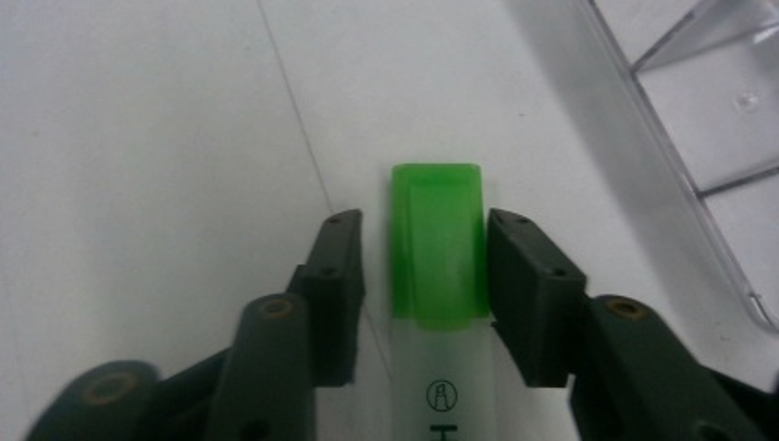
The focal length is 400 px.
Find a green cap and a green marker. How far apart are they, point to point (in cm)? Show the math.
Green cap: pixel (440, 278), depth ≈ 9.7 cm
Green marker: pixel (441, 353), depth ≈ 9.3 cm
Offset across the image ≈ 1.7 cm
Depth offset = 9.7 - 9.3 = 0.4 cm
Straight-line distance = sqrt(offset across the image^2 + depth offset^2) = sqrt(1.7^2 + 0.4^2) = 1.7 cm
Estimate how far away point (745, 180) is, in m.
0.116
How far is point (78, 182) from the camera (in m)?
0.114
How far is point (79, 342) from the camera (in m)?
0.106
